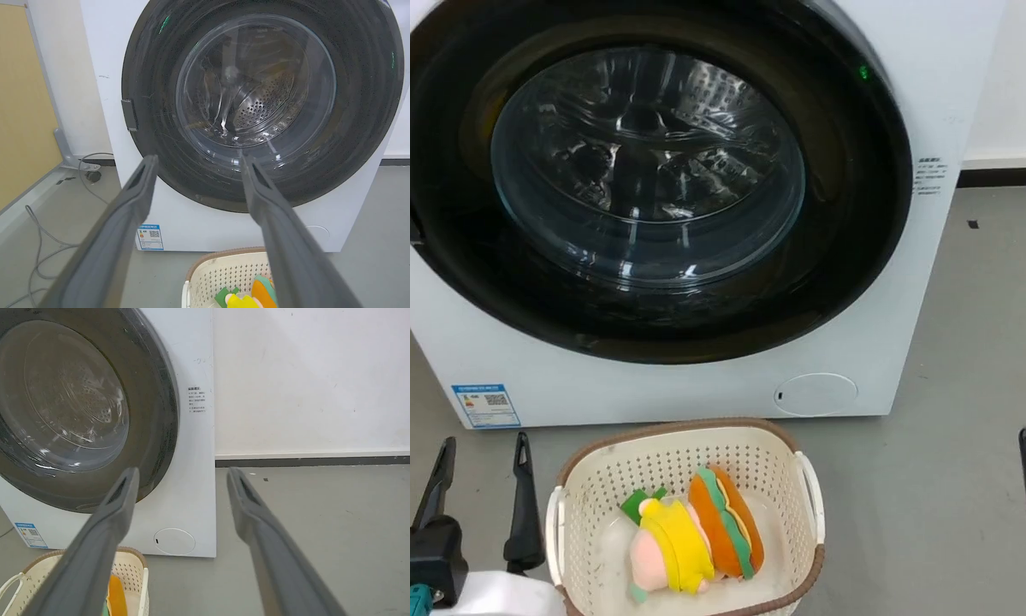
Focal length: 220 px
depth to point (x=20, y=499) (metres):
0.546
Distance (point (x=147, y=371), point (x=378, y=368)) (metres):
0.907
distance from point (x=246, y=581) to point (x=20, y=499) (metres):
0.650
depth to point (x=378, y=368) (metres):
0.858
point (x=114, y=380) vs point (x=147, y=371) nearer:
point (x=147, y=371)
